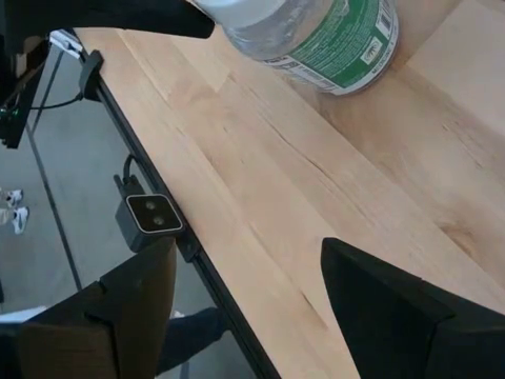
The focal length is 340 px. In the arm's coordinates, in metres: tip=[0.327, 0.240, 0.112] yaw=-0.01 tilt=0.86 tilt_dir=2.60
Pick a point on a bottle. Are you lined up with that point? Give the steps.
Bottle: pixel (318, 33)
Where the gripper would land if it went straight down: (391, 230)
Gap right in the picture ~ -0.002 m
Gap up in the picture ~ 0.090 m
Picture right, in the arm's axes = (cos(yaw), sin(yaw)) = (cos(-0.01), sin(-0.01)) = (1.000, -0.010)
Picture up, in the arm's axes = (-sin(yaw), cos(yaw)) = (0.010, 1.000)
Move = gap right * picture right + gap up * picture up = -0.002 * (1.000, -0.010) + 0.090 * (0.010, 1.000) = (-0.001, 0.090) m
Target = tip + move = (0.327, 0.240) + (-0.001, 0.090) = (0.326, 0.330) m
Length of the move = sqrt((-0.001)**2 + 0.090**2) = 0.090 m
Lined up (within 0.02 m)? 0.090 >= 0.02, so no
